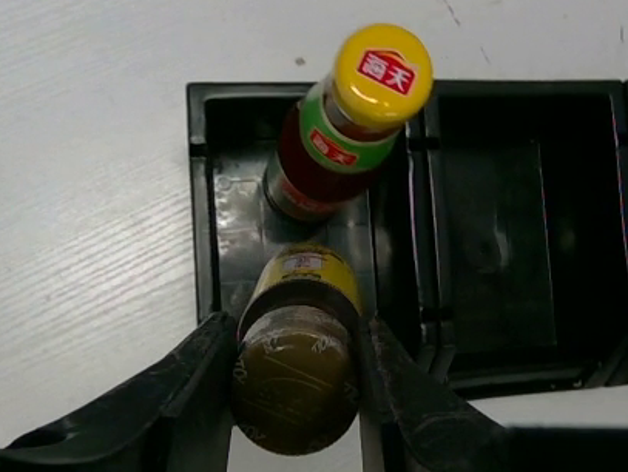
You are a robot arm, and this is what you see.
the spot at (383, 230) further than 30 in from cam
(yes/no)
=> No.
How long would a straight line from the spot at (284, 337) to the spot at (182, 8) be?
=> 12.4 in.
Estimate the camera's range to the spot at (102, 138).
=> 14.6 in.
